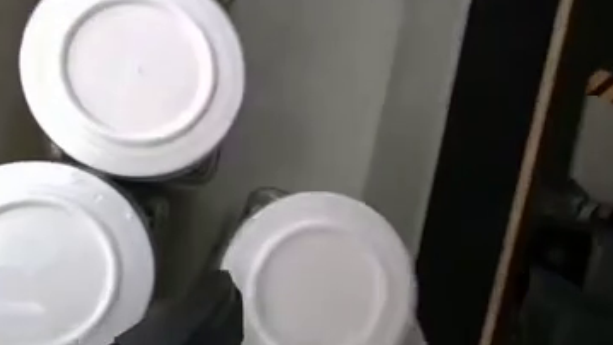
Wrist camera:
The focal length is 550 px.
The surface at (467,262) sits 0.248 m from the camera.
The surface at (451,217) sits 0.248 m from the camera.
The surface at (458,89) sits 0.252 m from the camera.
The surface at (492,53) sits 0.257 m from the camera.
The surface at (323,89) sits 0.236 m from the camera.
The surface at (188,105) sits 0.112 m from the camera.
